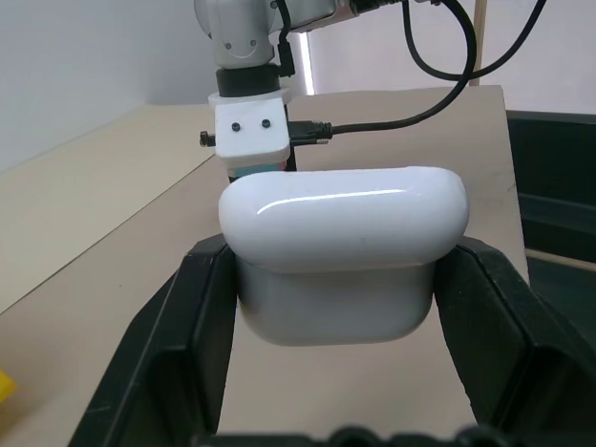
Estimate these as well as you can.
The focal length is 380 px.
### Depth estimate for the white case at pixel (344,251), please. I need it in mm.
73 mm

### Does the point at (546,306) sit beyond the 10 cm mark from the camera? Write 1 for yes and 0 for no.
0

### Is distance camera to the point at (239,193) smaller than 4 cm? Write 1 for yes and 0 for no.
0

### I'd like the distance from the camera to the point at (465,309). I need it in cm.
7.5 cm

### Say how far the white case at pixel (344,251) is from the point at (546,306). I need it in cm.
3.6 cm

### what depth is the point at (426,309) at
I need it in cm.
9.0 cm

